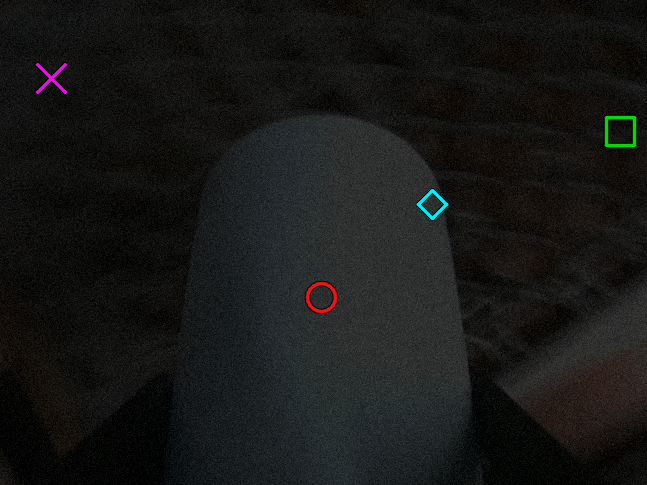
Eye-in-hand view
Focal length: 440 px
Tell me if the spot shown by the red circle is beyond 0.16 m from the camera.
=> No
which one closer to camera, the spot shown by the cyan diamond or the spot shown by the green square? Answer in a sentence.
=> Comparing the spot shown by the cyan diamond and the spot shown by the green square, the smaller distance from the camera belongs to the spot shown by the cyan diamond.
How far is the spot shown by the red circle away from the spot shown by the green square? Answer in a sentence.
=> The spot shown by the green square lies at a distance from the spot shown by the red circle of about 0.311 m.
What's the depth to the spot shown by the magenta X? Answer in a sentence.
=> Looking through the camera, the spot shown by the magenta X is about 0.399 m away.
